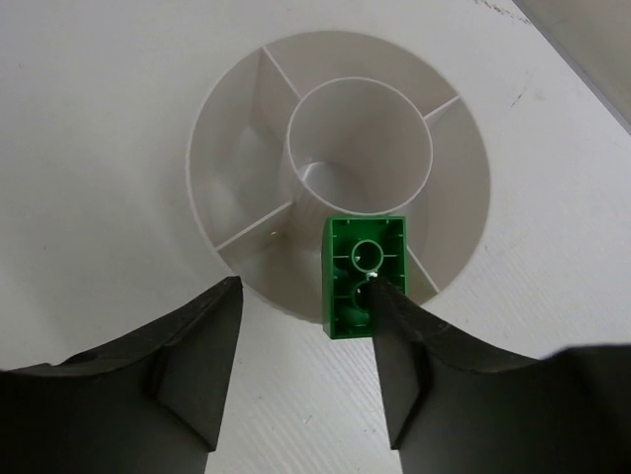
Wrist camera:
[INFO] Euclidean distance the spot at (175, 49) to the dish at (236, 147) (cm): 9
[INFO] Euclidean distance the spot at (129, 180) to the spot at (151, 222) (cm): 3
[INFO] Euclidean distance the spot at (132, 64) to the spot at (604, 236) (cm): 38
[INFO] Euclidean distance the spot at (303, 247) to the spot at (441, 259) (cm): 9
